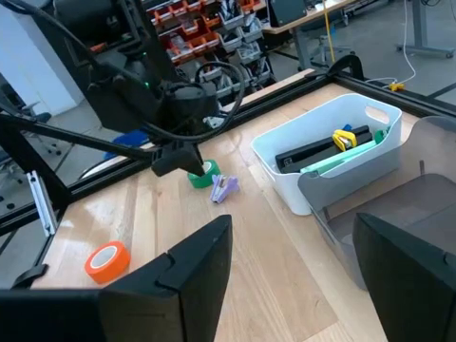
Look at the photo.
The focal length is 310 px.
Question: Looking at this image, is the orange roll near [107, 261] placed to the right or the left of the white bin near [311, 127]?
Answer: left

Question: In this image, which way should the gripper move vertically to get farther from the orange roll near [107, 261]? Answer up or down.
Answer: up

Question: Toward the white bin near [311, 127] in the image: is the orange roll near [107, 261] moved up or down?
Answer: up

